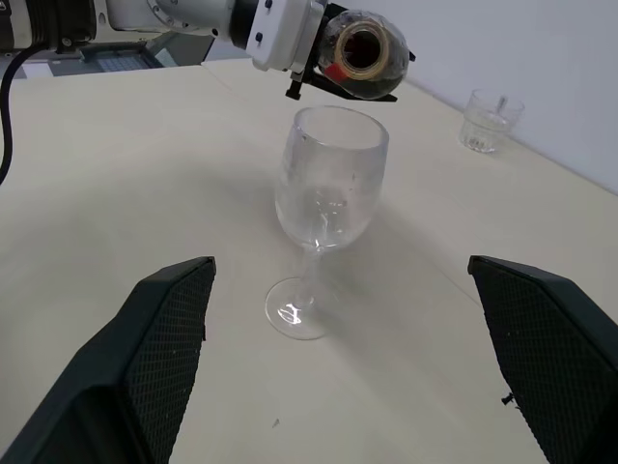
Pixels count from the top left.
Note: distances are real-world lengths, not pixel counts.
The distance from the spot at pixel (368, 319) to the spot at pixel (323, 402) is 0.090 m.
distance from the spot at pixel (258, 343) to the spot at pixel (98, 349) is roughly 0.261 m
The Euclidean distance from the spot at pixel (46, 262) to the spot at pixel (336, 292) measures 0.265 m.
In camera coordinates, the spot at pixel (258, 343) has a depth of 0.312 m.
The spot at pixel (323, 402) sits 0.282 m from the camera.
